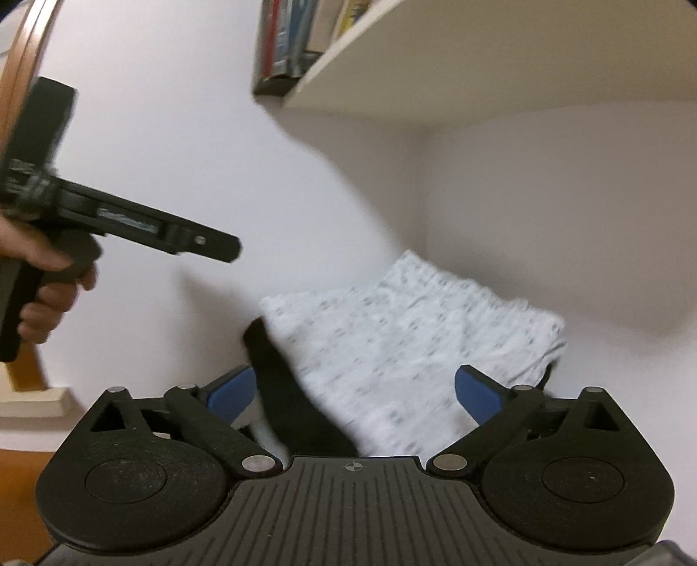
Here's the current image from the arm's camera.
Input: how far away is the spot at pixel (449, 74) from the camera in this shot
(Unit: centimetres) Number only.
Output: 24.1
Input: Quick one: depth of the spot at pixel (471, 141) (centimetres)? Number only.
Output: 32.8
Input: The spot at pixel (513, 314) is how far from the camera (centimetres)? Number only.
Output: 27.3
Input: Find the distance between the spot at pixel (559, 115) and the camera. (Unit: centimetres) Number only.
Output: 22.6
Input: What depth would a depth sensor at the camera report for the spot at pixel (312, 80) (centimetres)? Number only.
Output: 27.0
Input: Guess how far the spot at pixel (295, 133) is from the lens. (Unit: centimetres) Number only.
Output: 34.6
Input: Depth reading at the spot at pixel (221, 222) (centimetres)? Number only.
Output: 33.1
